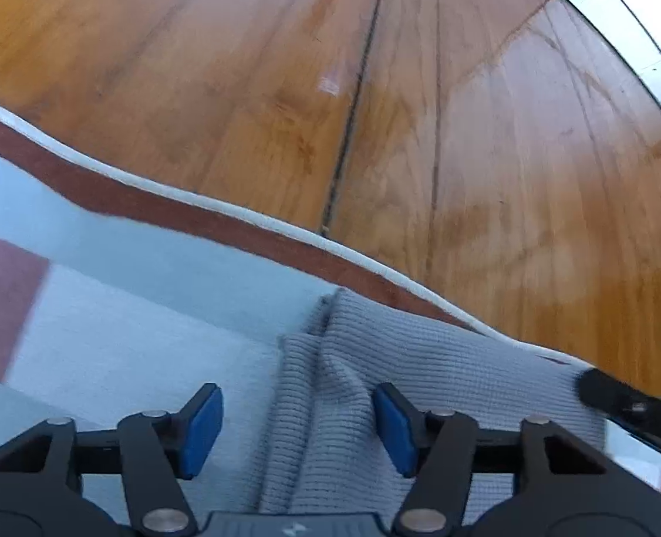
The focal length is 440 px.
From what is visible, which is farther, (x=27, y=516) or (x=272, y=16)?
(x=272, y=16)

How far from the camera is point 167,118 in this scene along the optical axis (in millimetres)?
227

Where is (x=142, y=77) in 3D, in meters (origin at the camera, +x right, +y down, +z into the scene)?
(-0.109, -0.117, 0.230)

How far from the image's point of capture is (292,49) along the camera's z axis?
298mm

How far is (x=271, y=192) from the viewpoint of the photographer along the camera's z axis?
0.781 ft

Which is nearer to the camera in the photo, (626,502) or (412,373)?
(626,502)

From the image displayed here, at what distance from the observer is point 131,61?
0.755 feet

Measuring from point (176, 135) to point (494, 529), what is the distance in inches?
9.11

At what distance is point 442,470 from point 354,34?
1.178 ft

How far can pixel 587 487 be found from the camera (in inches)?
2.51

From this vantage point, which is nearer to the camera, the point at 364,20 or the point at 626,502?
the point at 626,502

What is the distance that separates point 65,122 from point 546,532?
0.829ft

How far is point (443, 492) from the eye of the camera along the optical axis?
0.227 feet

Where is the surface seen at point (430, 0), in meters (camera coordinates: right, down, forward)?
(0.125, -0.323, 0.450)

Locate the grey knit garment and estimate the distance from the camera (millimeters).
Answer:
[434, 374], 184 millimeters

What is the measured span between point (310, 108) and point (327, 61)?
0.060 meters

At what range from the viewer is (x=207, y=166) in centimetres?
22.5

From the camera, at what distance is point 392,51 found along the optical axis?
35.9cm
